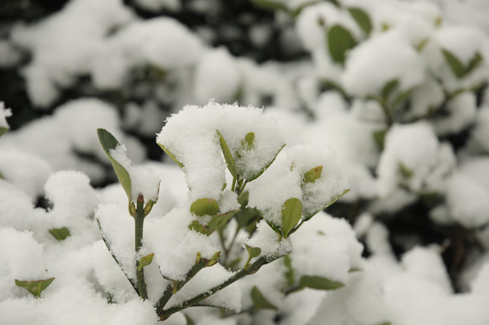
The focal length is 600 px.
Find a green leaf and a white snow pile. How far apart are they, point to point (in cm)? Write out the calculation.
Green leaf: at (117, 166), depth ≈ 36.2 cm
White snow pile: at (208, 149), depth ≈ 37.8 cm
Offset across the image ≈ 5.5 cm
Depth offset = 37.8 − 36.2 = 1.6 cm
Total distance = √(offset across the image² + depth offset²) = √(5.5² + 1.6²) = 5.7 cm
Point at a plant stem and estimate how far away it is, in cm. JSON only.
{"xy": [213, 290], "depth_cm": 40.5}
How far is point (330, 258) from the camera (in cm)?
50.6
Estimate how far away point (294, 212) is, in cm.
38.4
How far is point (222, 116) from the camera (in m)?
0.39
